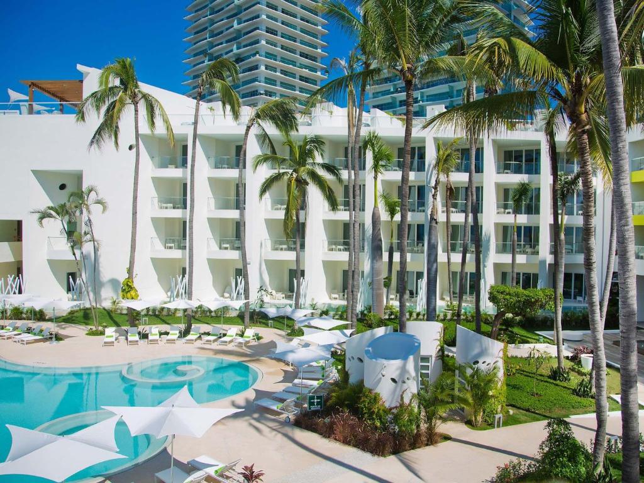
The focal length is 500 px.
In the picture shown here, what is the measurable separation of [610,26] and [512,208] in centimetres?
2282

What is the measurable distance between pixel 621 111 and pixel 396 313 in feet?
63.7

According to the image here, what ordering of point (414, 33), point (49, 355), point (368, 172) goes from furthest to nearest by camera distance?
point (368, 172), point (49, 355), point (414, 33)

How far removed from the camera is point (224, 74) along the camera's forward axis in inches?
870

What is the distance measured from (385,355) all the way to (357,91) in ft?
43.0

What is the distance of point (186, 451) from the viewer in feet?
36.4

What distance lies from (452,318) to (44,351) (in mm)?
18716

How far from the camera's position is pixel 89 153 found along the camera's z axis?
30.0 metres

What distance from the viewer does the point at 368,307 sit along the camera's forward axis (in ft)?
92.3

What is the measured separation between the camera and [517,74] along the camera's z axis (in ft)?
35.2

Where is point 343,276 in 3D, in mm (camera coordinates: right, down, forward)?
(1378, 2282, 32531)

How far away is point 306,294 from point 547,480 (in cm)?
2122

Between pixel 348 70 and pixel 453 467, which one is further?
pixel 348 70

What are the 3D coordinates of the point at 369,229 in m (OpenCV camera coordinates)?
(2.84, -0.73, 29.73)

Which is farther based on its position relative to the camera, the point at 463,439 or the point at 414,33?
the point at 414,33

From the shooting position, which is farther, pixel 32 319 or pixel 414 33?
pixel 32 319

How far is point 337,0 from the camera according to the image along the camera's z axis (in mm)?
16062

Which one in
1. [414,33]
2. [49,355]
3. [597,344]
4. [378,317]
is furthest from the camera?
[378,317]

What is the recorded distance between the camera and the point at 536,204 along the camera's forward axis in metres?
28.5

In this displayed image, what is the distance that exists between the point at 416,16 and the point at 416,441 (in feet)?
36.9

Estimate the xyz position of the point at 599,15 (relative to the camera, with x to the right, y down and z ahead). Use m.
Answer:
(4.26, -3.47, 7.63)

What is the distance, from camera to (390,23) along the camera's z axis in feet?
44.5

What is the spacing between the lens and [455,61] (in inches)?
576
